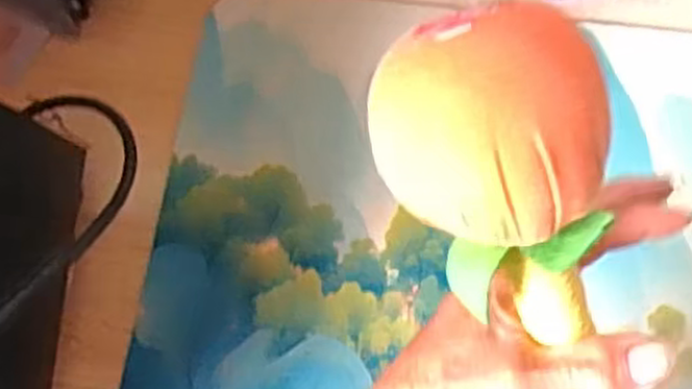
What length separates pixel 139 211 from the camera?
57.1cm

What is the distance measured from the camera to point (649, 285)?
19.53 inches

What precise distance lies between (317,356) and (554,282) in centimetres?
25.5

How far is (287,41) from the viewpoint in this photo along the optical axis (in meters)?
0.560

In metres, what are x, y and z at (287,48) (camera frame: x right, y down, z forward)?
(-0.037, -0.098, 0.558)

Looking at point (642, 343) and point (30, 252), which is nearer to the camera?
point (642, 343)

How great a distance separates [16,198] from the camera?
451mm

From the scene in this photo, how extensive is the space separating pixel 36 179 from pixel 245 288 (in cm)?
13.6

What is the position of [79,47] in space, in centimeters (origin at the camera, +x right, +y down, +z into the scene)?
(-17.7, -10.0, 58.2)

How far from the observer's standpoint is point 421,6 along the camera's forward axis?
21.72 inches

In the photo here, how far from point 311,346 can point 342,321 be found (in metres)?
0.024

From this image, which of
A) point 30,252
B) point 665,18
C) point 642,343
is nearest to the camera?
point 642,343

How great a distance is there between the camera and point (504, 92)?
23.7 centimetres

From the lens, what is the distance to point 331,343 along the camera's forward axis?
51.6 centimetres

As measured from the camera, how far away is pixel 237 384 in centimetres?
51.7

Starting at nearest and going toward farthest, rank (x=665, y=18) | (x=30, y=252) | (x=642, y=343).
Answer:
(x=642, y=343), (x=30, y=252), (x=665, y=18)

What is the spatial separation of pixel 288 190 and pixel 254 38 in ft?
0.353

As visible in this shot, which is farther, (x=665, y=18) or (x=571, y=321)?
(x=665, y=18)

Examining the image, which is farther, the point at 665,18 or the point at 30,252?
the point at 665,18

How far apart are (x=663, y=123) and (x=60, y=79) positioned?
1.319 ft

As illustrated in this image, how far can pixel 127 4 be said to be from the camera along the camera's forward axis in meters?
0.592

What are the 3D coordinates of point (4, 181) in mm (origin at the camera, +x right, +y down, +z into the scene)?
(-168, -7, 439)

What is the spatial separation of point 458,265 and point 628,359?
0.219 ft
